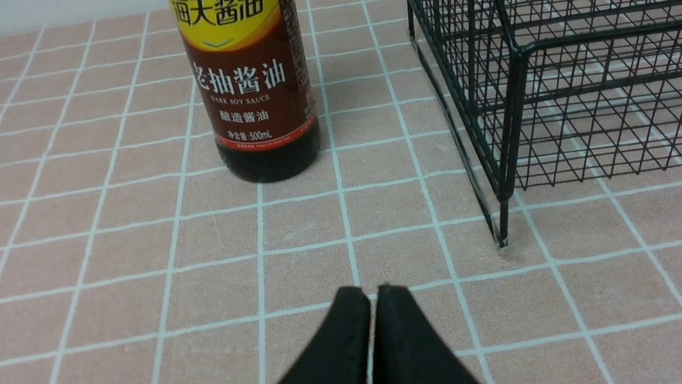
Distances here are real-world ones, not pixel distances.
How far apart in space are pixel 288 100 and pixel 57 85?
0.258 metres

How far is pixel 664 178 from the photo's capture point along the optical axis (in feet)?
1.148

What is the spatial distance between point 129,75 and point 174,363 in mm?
291

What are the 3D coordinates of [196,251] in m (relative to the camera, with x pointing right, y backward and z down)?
(-0.084, -0.348, 0.035)

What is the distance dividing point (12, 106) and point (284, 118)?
26.5 centimetres

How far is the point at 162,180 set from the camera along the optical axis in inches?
15.68

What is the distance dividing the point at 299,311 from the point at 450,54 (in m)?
0.200

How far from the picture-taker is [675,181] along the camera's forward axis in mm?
346

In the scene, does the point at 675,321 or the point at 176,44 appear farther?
the point at 176,44

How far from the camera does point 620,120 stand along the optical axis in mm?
386

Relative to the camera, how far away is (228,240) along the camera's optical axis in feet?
1.154

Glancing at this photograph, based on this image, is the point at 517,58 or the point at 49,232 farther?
the point at 49,232

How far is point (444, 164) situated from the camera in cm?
38.0

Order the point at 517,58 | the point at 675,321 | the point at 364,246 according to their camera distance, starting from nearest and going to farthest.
1. the point at 517,58
2. the point at 675,321
3. the point at 364,246

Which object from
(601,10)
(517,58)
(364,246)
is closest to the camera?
(517,58)

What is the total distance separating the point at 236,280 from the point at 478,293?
0.427 feet

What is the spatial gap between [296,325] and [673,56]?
333 millimetres

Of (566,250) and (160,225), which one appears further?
(160,225)

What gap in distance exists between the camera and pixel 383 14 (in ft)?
1.762

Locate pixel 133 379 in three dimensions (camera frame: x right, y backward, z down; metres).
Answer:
(-0.099, -0.292, 0.090)

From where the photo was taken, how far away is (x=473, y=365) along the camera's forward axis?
276mm

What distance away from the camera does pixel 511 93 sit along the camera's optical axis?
9.76 inches

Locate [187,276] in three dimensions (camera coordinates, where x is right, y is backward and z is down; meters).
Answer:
(-0.085, -0.335, 0.047)
